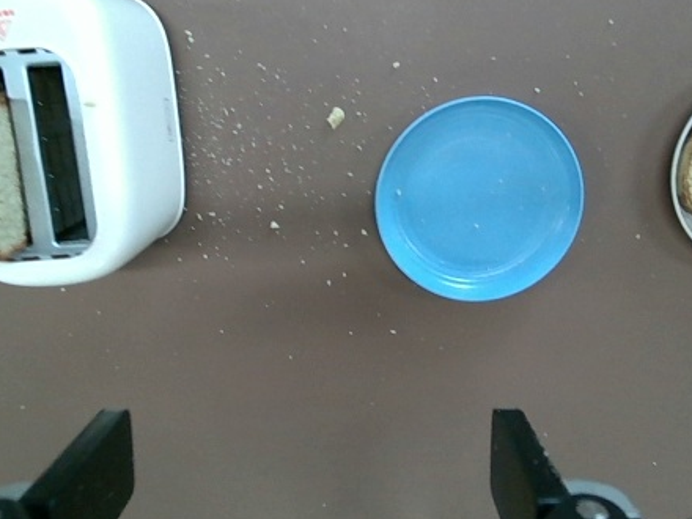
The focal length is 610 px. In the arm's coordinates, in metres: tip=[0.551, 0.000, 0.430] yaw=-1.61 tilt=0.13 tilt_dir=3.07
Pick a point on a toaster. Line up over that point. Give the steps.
Toaster: pixel (76, 51)
Where the gripper would land: (344, 158)
Error right in the picture ~ -0.177 m
Error up in the picture ~ 0.104 m
Picture right, in the arm's axes = (cos(yaw), sin(yaw)) = (cos(-1.61), sin(-1.61)) = (-0.039, -0.999)
Picture up, in the arm's axes = (-sin(yaw), cos(yaw)) = (0.999, -0.039)
Move = error right * picture right + error up * picture up = -0.177 * (-0.039, -0.999) + 0.104 * (0.999, -0.039) = (0.111, 0.173) m
Target = tip + move = (0.551, 0.000) + (0.111, 0.173) = (0.662, 0.173) m
Distance to move = sqrt(0.111**2 + 0.173**2) = 0.206 m
Lined up already (within 0.02 m)? 0.206 >= 0.02, so no
